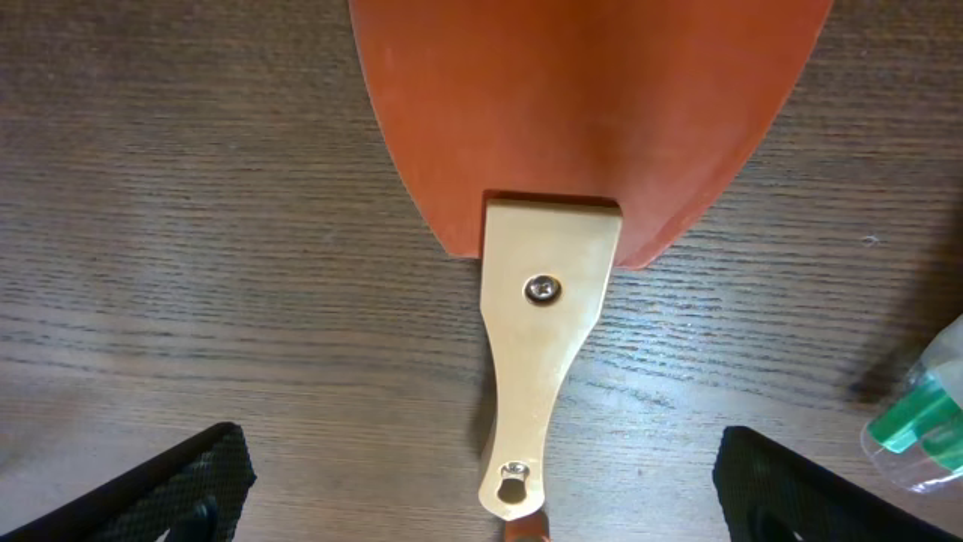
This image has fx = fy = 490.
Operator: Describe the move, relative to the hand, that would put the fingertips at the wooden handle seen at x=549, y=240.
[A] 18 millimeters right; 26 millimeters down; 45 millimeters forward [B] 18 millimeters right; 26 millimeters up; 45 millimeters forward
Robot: [B]
